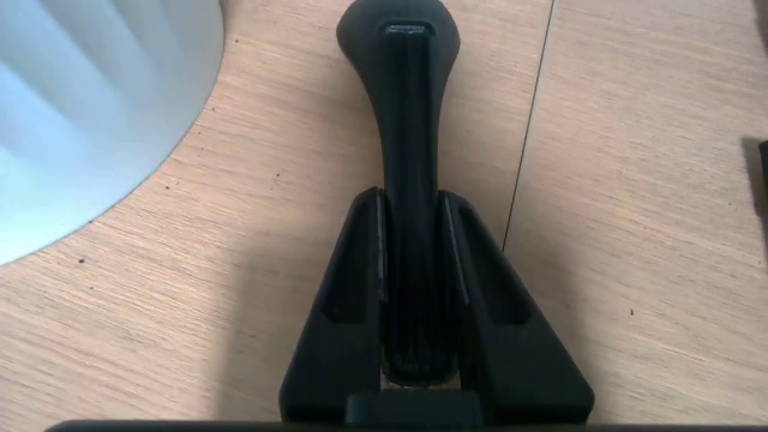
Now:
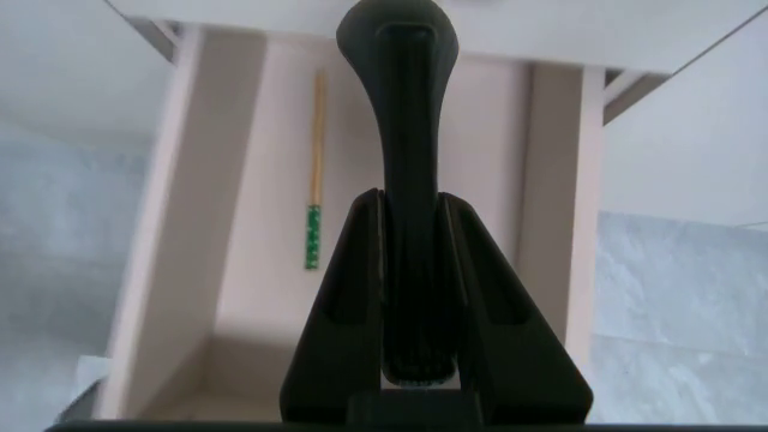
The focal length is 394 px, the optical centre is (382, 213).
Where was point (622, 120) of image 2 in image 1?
out of view
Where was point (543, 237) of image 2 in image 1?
out of view
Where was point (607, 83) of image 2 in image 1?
out of view
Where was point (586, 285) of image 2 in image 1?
out of view
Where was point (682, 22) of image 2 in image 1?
out of view
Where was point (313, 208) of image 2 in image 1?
out of view
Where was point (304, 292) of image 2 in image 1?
out of view
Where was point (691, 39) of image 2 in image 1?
out of view
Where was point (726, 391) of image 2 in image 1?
out of view
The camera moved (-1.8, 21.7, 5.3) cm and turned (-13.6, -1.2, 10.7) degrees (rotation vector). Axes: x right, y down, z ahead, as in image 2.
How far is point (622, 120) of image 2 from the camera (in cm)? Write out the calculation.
Same point in image 1: out of view, so can't triangulate
Depth by eye ≈ 37.5 cm
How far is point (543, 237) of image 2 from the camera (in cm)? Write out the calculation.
Same point in image 1: out of view, so can't triangulate
Depth by eye ≈ 35.7 cm
